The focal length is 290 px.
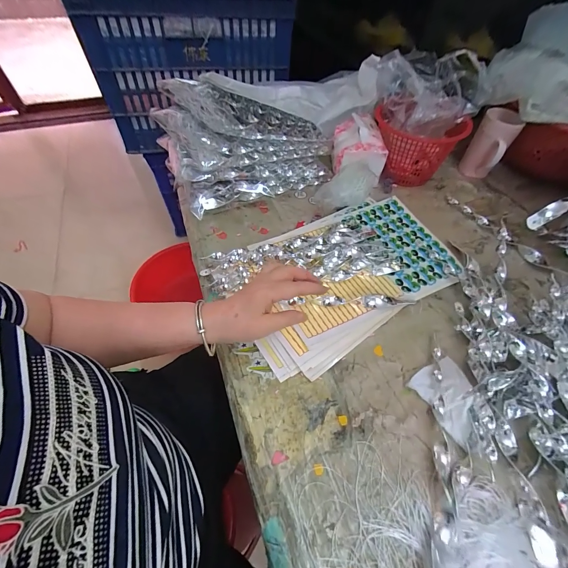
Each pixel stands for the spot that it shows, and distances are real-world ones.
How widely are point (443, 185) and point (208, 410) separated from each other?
685 millimetres

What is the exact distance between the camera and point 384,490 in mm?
317

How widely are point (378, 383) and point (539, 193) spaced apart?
66.1cm

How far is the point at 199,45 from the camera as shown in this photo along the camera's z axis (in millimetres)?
934

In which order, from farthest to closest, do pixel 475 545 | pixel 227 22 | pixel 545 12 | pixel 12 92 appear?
pixel 12 92
pixel 227 22
pixel 545 12
pixel 475 545

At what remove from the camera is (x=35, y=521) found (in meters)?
0.162

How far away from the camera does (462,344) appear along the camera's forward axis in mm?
431

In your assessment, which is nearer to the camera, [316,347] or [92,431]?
[92,431]

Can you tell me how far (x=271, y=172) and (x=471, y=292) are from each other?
43.4cm

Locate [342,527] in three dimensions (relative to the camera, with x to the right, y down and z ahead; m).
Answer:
(0.061, 0.256, 0.295)

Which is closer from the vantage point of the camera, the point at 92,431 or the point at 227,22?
the point at 92,431

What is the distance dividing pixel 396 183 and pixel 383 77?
0.209 meters

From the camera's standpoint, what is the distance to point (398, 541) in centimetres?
28.9

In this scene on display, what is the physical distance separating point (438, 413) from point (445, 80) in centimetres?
64.6

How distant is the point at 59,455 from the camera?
0.183 metres

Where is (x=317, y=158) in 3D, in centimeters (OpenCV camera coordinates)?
(7.7, -28.4, 67.1)

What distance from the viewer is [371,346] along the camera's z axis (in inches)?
16.56

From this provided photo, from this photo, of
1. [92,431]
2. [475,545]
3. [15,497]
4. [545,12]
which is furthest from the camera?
[545,12]

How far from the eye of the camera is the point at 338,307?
44.0 cm

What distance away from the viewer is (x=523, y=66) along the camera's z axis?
676 mm

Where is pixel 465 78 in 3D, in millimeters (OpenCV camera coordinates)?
(376, -423, 613)

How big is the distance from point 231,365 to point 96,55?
1014 millimetres

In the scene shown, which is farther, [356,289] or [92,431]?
[356,289]
